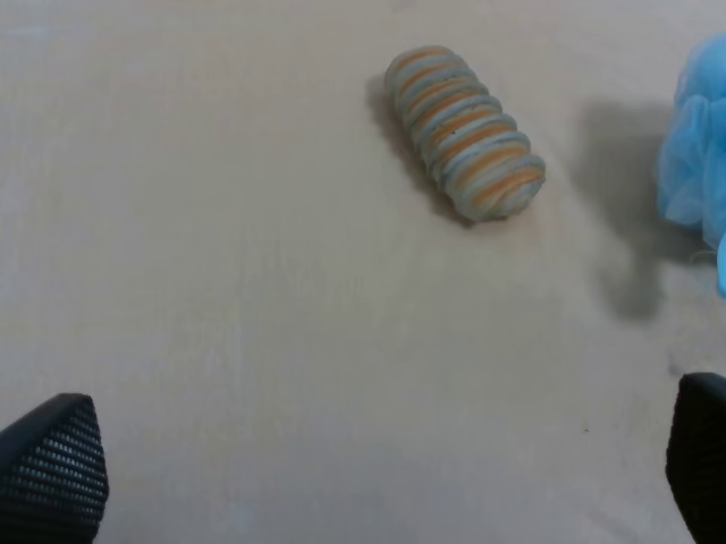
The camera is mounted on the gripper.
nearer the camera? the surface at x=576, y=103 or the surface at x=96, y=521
That's the surface at x=96, y=521.
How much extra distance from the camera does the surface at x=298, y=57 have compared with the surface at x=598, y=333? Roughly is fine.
by 125 mm
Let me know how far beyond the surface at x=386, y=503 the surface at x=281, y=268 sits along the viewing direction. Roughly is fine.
by 76 mm
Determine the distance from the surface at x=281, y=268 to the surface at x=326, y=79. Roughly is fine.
Roughly 169 mm.
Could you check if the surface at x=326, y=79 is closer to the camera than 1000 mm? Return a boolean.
true
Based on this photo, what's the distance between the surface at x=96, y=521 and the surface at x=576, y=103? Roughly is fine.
Around 465 mm, point to point.
